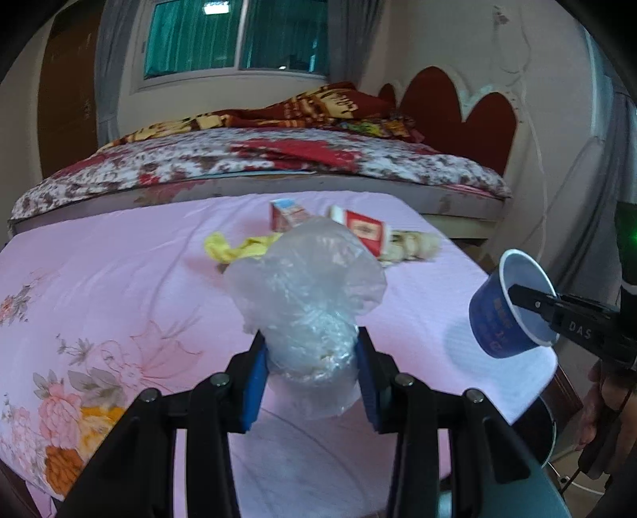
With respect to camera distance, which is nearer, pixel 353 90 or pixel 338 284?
pixel 338 284

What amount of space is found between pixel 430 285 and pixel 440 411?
269 millimetres

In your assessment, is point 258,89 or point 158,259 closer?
point 158,259

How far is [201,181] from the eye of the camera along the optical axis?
0.49 metres

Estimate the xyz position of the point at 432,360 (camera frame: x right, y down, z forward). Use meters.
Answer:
(0.120, 0.088, 0.208)

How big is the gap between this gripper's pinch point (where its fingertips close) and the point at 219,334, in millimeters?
125

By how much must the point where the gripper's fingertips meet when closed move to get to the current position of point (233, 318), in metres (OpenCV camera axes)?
(-0.078, 0.013, 0.103)

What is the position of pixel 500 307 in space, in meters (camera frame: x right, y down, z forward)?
(0.134, 0.025, 0.133)

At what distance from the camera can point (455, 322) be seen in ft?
0.82

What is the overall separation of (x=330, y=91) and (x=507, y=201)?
50.73 inches

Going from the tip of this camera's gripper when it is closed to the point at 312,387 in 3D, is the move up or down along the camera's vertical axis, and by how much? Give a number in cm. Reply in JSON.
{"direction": "down", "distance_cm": 1.8}

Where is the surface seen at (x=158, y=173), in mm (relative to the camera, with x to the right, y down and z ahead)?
(-353, -225, 449)

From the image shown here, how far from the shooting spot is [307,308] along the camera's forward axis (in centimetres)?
9.9

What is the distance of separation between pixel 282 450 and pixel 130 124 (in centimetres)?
223.2

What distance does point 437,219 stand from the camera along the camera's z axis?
0.76 meters

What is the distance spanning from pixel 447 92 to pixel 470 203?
0.83 metres

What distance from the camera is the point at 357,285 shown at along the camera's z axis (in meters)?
0.10

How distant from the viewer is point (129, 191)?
17.11 inches

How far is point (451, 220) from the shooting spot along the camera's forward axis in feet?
2.58

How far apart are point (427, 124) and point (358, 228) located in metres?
1.41

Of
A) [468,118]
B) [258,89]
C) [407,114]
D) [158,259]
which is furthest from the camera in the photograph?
[258,89]

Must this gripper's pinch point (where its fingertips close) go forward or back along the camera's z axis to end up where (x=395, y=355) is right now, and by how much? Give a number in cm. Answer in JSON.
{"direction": "forward", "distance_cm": 8.3}

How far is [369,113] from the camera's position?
1167 millimetres

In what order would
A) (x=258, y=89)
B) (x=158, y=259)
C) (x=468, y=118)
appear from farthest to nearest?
(x=258, y=89), (x=468, y=118), (x=158, y=259)

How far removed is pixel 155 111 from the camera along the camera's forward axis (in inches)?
50.99

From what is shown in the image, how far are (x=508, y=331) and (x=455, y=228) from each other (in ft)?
2.75

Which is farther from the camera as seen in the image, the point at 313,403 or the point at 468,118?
the point at 468,118
